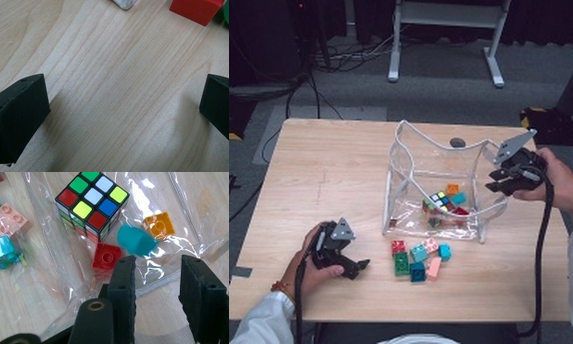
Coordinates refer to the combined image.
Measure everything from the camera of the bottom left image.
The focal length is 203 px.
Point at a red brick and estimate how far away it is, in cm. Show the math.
Location: (106, 258)
Endpoints: (104, 270), (111, 244)
Size in pixels = sqrt((111 - 104)^2 + (270 - 244)^2) = 27 px
True size ≈ 3.2 cm
Depth = focal length * true size / size in pixels = 203 * 3.2 / 27 = 24.1 cm
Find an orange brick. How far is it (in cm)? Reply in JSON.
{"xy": [158, 225], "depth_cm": 26.4}
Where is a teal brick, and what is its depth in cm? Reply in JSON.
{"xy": [136, 241], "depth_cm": 24.4}
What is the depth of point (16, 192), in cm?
24.7
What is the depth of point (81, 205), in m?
0.20
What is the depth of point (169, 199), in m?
0.29
